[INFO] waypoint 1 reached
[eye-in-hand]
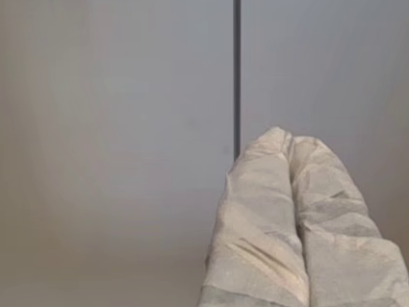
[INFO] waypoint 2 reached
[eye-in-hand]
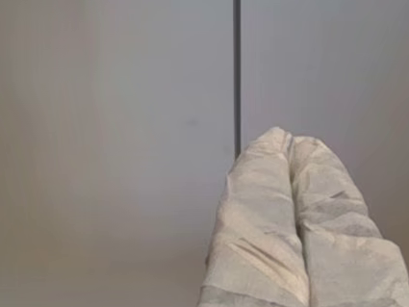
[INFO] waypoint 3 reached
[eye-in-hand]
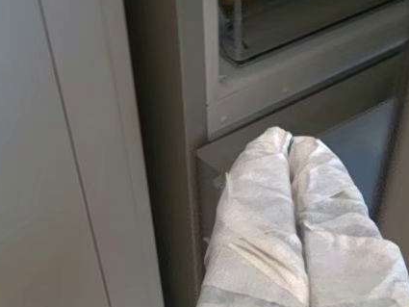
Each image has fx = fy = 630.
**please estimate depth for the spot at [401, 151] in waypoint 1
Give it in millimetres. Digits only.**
463

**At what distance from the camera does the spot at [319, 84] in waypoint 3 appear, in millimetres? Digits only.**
706

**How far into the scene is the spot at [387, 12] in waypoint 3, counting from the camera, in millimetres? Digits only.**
734

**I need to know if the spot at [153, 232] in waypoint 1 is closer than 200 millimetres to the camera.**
no

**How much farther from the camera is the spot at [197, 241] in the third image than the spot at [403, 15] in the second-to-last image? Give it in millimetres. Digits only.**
322

